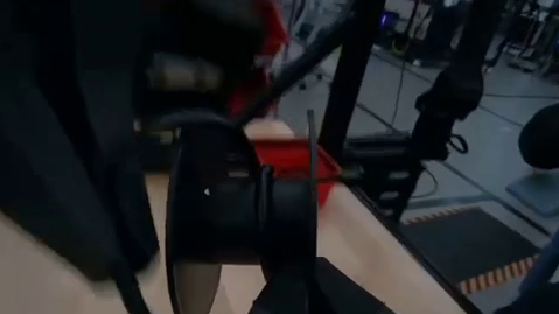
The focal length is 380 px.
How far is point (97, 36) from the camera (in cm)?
10.3
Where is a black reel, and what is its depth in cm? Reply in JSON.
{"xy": [242, 215], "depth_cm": 11.4}
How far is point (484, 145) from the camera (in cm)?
320.9
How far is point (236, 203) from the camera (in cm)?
11.6
